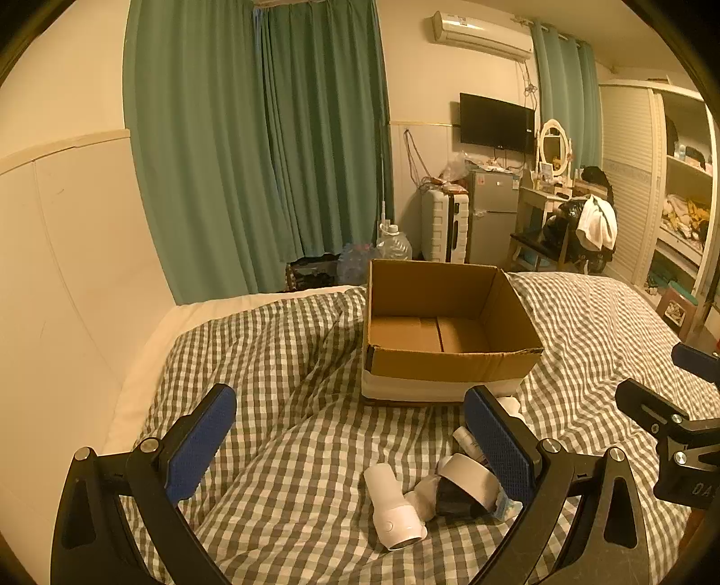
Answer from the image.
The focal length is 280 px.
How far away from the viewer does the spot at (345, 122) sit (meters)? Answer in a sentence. Measured from the camera, the spot at (345, 122) is 1.81 meters away.
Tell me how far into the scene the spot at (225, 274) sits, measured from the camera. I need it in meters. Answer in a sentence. The distance from the camera to the spot at (225, 274) is 1.16 meters.
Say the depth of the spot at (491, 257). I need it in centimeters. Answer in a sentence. The spot at (491, 257) sits 194 centimeters from the camera.
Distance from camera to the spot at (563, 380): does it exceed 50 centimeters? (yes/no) no
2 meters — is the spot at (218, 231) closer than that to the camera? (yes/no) yes
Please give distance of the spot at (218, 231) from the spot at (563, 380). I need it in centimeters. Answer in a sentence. A string stretched from the spot at (218, 231) to the spot at (563, 380) would measure 129 centimeters.
